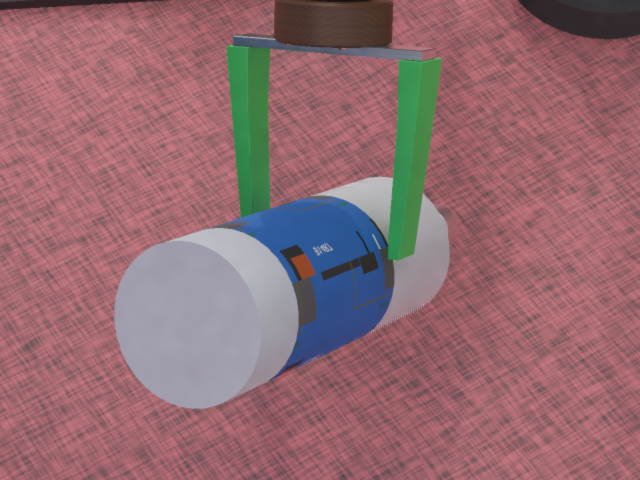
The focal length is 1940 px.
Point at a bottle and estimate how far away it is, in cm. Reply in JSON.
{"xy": [273, 291], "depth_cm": 98.8}
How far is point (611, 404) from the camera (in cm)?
123.2
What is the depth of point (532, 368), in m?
1.25
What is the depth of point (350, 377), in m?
1.24
